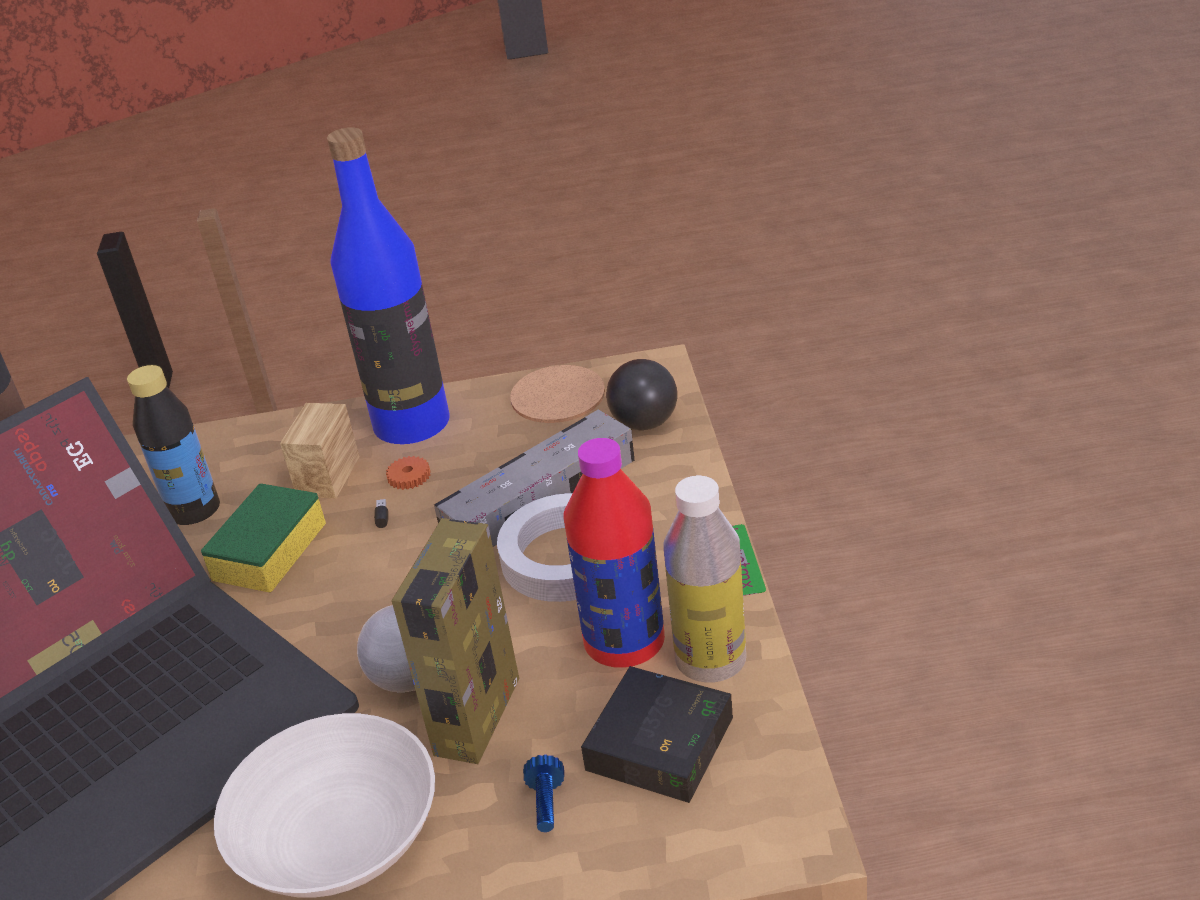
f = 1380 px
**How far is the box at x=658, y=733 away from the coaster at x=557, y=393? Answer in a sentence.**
It comes to 0.47 meters.

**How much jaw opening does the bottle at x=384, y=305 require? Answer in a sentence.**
I'd say 0.07 meters.

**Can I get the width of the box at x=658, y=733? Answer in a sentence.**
It's about 0.09 meters across.

